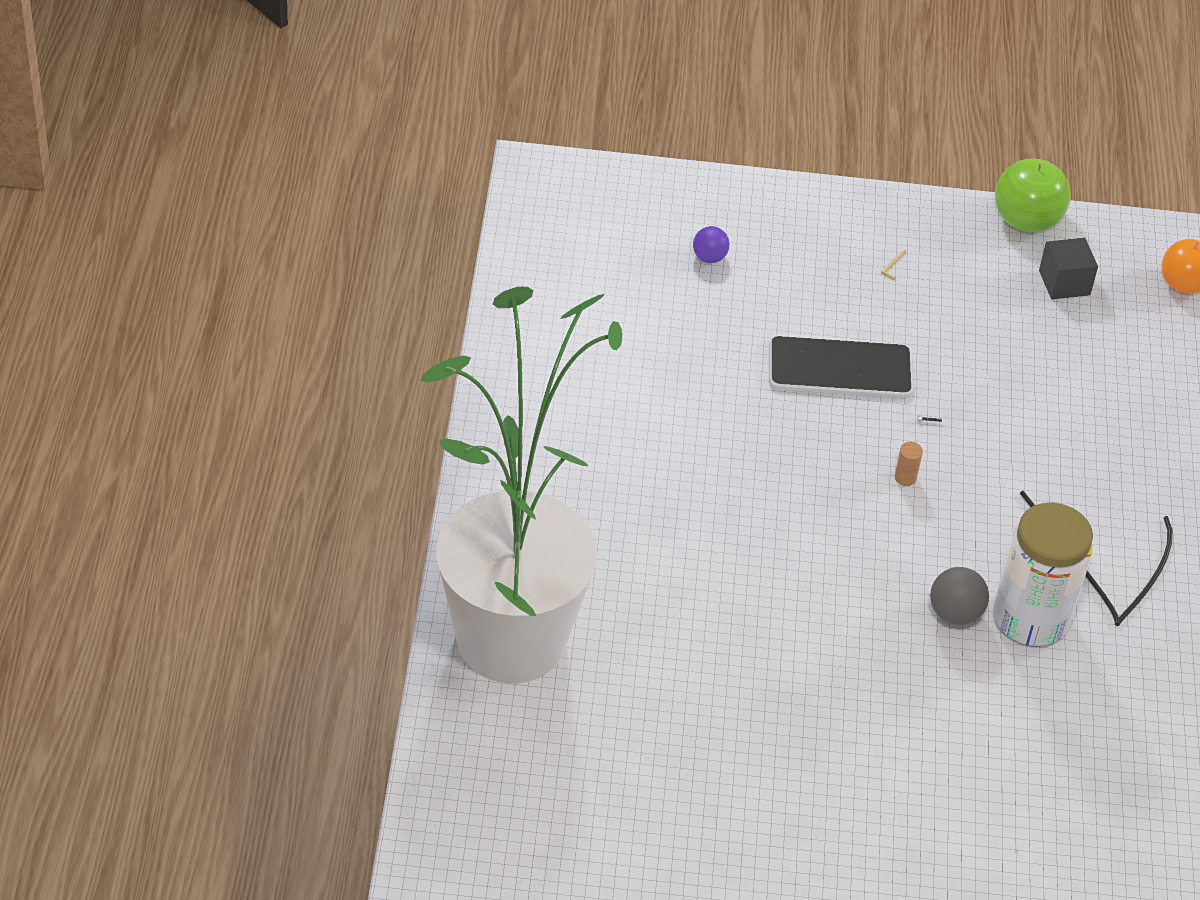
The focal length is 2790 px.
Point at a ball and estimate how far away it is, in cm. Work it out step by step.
Position in the image: (959, 596)
Endpoints: (930, 596), (988, 596)
Size in pixels = 988 - 930 = 58 px
Actual size ≈ 5.5 cm
Depth = focal length * actual size / size in pixels = 2790 * 5.5 / 58 = 264.6 cm
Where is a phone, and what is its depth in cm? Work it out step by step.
Position in the image: (840, 367)
Endpoints: (769, 362), (911, 371)
Size in pixels = sqrt((911 - 769)^2 + (371 - 362)^2) = 142 px
Actual size ≈ 15.0 cm
Depth = focal length * actual size / size in pixels = 2790 * 15.0 / 142 = 294.7 cm
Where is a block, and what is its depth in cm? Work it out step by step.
Position in the image: (1068, 268)
Endpoints: (1039, 271), (1097, 265)
Size in pixels = sqrt((1097 - 1039)^2 + (271 - 265)^2) = 58 px
Actual size ≈ 6.5 cm
Depth = focal length * actual size / size in pixels = 2790 * 6.5 / 58 = 312.7 cm
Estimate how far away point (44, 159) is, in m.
3.969
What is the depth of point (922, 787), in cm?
258.0
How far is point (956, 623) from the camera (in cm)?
268.5
